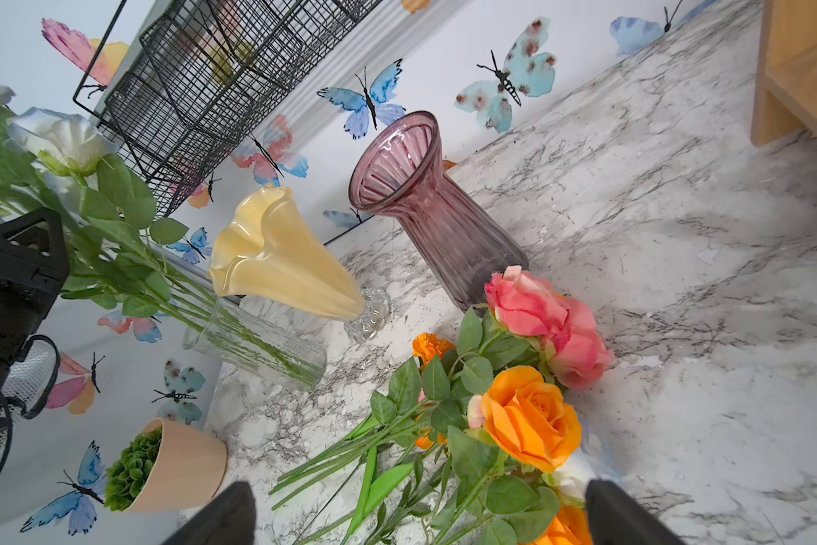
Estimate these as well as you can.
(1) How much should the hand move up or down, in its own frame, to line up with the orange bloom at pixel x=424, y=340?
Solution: Down by 12.9 cm
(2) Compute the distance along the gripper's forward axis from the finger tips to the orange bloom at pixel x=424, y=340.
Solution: 28.9 cm
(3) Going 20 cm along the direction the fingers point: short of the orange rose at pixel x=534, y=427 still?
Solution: No
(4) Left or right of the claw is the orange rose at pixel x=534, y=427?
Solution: Right
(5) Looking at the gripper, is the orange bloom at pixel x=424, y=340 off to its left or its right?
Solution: Right
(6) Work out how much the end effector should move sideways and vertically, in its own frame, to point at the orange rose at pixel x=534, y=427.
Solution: Right by 8.6 cm / down by 9.5 cm
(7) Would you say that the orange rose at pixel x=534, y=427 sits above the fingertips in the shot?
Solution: Yes
